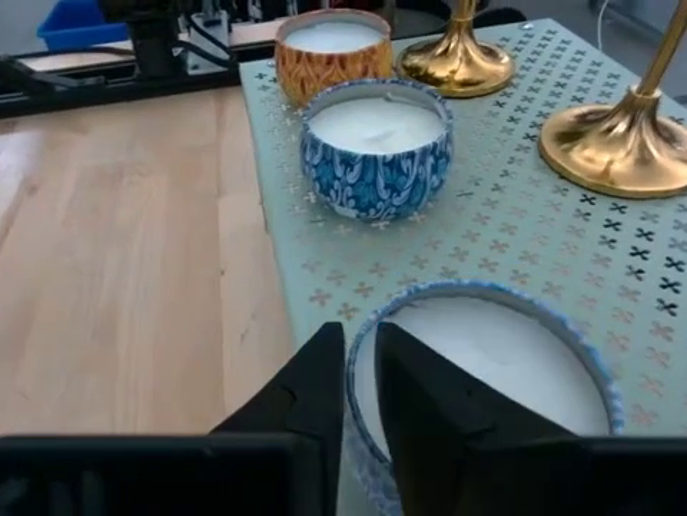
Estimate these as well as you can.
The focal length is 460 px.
Does the TCP fall short of the orange candle tin at <332, 52> after 70 millimetres along its heading?
yes
Which way is the blue-and-white candle tin at <497, 357> from the gripper, left or right?
right
How far away along the pointing direction is the blue-and-white candle tin at <497, 357> from the gripper fingertips in mm?
8 millimetres
to point at the orange candle tin at <332, 52> how must the gripper move in left right and up down
I need it in mm.
left: 1 millimetre and up: 71 millimetres
